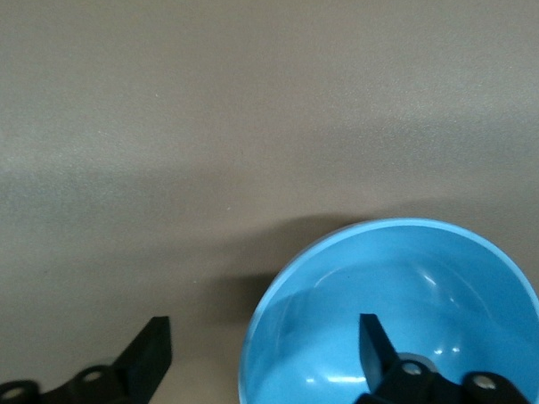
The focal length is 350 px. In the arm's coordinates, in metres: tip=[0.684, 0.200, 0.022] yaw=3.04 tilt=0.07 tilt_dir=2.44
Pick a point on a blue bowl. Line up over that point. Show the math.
Blue bowl: pixel (428, 298)
Going straight down, the gripper lands at: (266, 324)
Error right in the picture ~ 0.091 m
Error up in the picture ~ -0.001 m
Picture right, in the arm's axes = (cos(yaw), sin(yaw)) = (cos(3.04), sin(3.04)) = (-0.995, 0.101)
Picture up, in the arm's axes = (-sin(yaw), cos(yaw)) = (-0.101, -0.995)
Move = error right * picture right + error up * picture up = 0.091 * (-0.995, 0.101) + (-0.001) * (-0.101, -0.995) = (-0.090, 0.010) m
Target = tip + move = (0.684, 0.200) + (-0.090, 0.010) = (0.594, 0.210) m
Length of the move = sqrt((-0.090)**2 + 0.010**2) = 0.091 m
Lined up before moving (within 0.02 m)? 0.091 >= 0.02, so no
